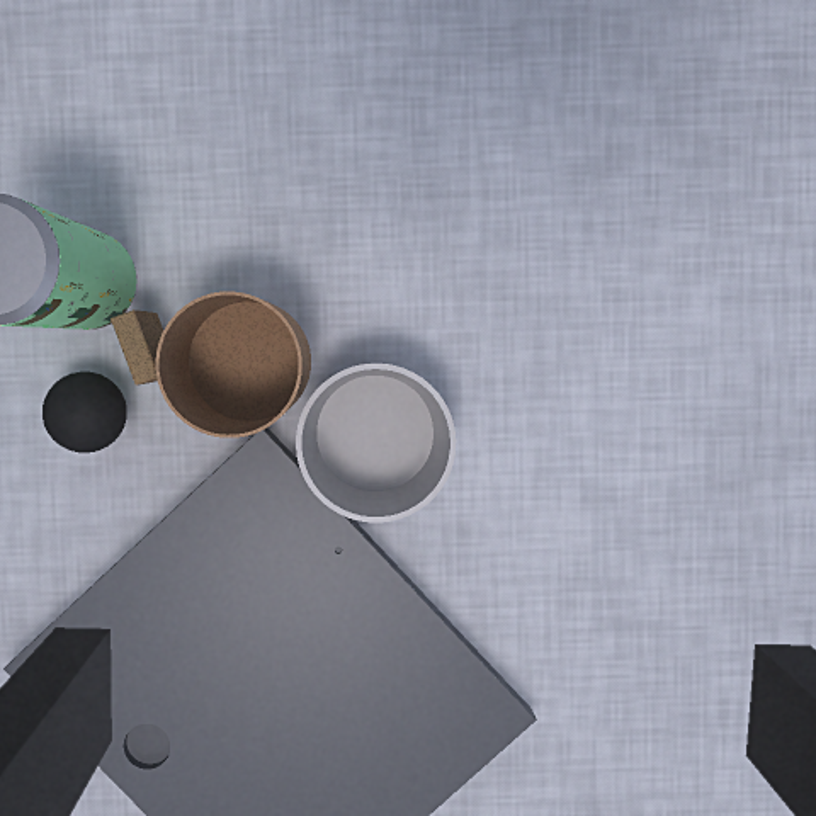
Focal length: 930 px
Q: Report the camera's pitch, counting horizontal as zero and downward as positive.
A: 85 deg
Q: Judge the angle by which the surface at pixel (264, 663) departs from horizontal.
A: 0 deg
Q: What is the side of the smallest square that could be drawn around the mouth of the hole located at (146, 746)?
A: 1in
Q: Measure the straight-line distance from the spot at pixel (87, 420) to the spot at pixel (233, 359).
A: 3in
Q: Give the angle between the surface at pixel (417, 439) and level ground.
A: 0 deg
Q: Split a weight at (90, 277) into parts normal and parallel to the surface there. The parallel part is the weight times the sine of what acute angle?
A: 90 deg
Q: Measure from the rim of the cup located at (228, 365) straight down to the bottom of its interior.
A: 3in
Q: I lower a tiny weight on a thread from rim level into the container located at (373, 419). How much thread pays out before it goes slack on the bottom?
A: 2in
